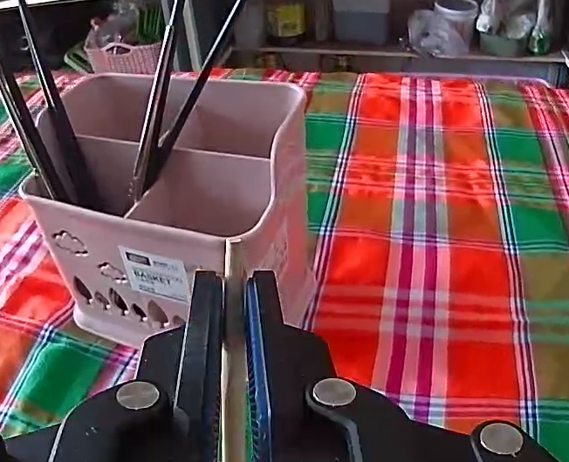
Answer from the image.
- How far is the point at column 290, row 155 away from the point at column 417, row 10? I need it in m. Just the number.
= 1.343
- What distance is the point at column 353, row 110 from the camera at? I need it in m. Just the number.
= 0.526
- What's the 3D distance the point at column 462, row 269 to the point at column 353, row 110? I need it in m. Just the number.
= 0.233
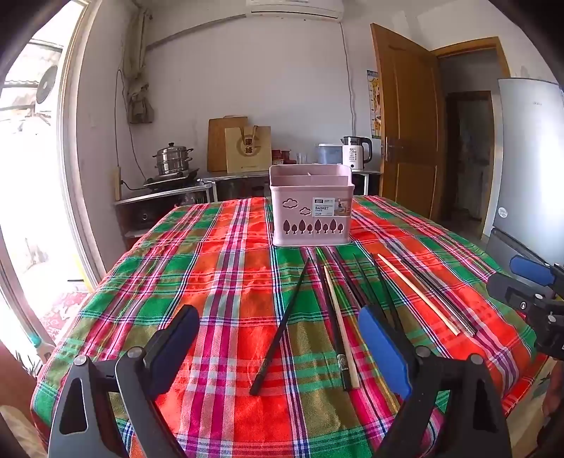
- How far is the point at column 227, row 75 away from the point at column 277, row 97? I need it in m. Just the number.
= 0.456
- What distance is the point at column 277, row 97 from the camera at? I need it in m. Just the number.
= 1.427
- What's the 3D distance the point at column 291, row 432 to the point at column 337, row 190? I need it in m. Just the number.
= 0.340
